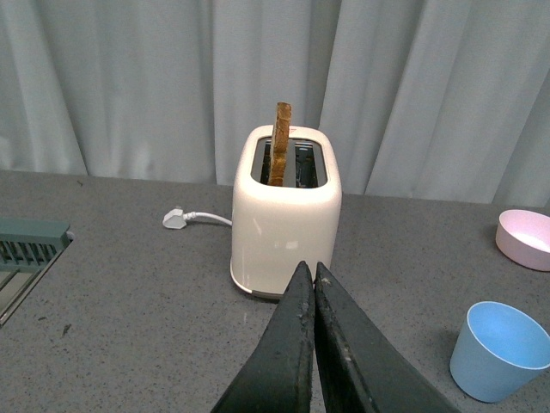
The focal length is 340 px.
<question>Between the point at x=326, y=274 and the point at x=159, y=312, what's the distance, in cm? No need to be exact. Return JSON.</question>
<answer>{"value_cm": 38}</answer>
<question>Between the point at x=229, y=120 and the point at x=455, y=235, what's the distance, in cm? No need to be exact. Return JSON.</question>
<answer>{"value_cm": 45}</answer>
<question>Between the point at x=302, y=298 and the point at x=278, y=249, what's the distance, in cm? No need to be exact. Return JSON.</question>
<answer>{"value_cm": 32}</answer>
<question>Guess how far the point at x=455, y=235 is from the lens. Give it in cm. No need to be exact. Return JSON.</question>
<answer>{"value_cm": 60}</answer>
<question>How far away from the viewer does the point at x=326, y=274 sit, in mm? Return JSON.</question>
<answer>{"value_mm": 91}</answer>
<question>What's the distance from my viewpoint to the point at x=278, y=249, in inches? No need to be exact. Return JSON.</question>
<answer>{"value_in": 16}</answer>
